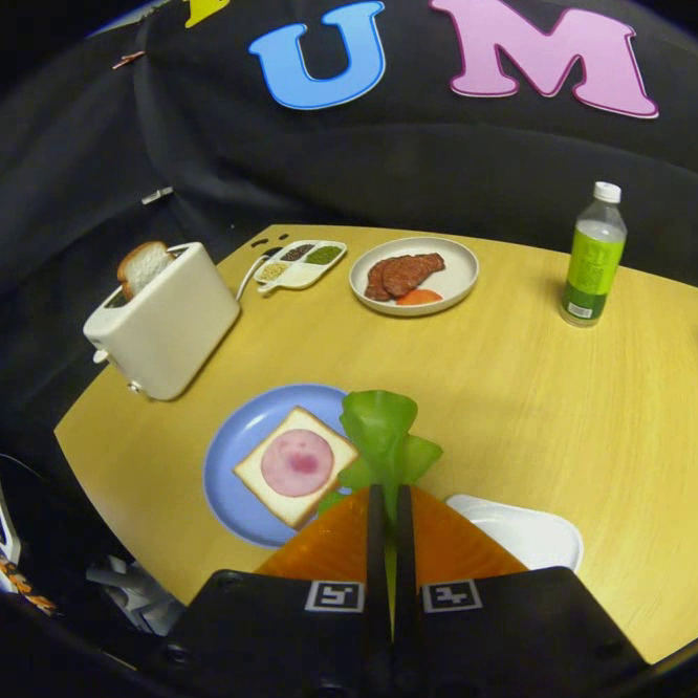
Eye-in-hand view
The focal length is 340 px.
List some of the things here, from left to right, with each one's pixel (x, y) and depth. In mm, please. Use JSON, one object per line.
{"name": "toast slice", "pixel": [144, 263], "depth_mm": 353}
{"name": "white toaster", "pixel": [159, 337], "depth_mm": 372}
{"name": "blue plate", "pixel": [227, 497], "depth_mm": 295}
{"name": "white tray", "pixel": [299, 274], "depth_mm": 572}
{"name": "toast slice", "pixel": [301, 461], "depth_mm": 303}
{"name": "brown cooked meat", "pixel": [395, 277], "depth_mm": 494}
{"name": "white bowl", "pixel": [458, 279], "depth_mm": 508}
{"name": "green plastic bottle", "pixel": [598, 242], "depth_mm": 310}

